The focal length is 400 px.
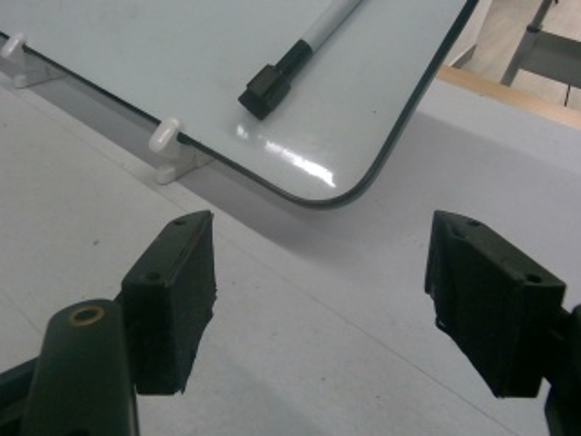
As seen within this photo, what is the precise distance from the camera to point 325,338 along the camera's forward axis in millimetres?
179

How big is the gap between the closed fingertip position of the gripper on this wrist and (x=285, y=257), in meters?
0.100

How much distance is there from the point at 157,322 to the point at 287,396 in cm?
10.6

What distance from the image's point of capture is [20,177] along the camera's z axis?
0.233 meters

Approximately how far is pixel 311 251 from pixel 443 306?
0.124m

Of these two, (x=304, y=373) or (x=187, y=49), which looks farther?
(x=187, y=49)

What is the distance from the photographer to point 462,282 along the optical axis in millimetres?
86

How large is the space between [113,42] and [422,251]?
0.780 feet

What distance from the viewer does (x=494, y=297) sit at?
2.97 inches

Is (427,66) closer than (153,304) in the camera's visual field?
No

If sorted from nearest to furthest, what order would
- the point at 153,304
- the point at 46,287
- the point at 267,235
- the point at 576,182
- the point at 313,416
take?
1. the point at 153,304
2. the point at 313,416
3. the point at 46,287
4. the point at 267,235
5. the point at 576,182

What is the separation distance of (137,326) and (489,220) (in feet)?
0.774

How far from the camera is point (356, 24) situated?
0.209 meters

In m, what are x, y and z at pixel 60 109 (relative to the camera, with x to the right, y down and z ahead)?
(-0.170, -0.080, 0.288)

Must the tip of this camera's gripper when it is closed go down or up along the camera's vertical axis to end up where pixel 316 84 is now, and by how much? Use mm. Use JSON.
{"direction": "up", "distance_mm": 77}

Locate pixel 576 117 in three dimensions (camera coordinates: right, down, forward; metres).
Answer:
(0.300, -0.106, 0.415)

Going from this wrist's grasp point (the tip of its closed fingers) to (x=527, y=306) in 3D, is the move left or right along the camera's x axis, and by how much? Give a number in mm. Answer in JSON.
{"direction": "right", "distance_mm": 34}

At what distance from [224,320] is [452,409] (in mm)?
104

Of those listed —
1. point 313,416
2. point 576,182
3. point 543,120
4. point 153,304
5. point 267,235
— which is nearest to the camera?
point 153,304

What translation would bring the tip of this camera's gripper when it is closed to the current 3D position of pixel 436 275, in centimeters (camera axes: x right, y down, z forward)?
(2.8, 0.7, -1.6)

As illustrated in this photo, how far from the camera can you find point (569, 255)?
23.4cm

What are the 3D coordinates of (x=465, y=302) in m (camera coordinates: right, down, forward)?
(0.038, 0.018, 0.085)

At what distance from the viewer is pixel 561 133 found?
13.34 inches

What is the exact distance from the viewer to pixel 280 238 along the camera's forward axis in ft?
0.720

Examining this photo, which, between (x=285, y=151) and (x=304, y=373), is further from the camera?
(x=285, y=151)

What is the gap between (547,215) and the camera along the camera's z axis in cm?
25.9
